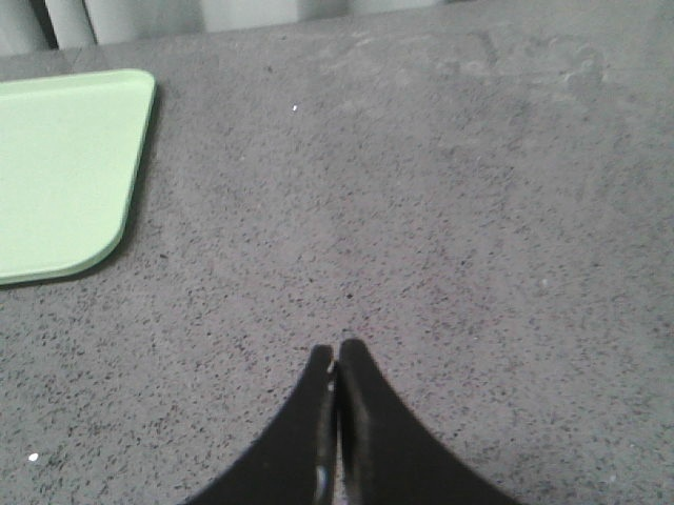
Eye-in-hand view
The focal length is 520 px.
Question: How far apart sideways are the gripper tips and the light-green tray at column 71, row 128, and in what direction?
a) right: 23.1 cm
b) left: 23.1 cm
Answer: b) left: 23.1 cm

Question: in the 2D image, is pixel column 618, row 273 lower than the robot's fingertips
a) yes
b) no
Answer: b) no

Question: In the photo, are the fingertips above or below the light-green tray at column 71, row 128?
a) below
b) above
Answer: a) below

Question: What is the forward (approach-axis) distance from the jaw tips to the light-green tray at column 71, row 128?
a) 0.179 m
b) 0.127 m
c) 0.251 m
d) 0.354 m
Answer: d) 0.354 m

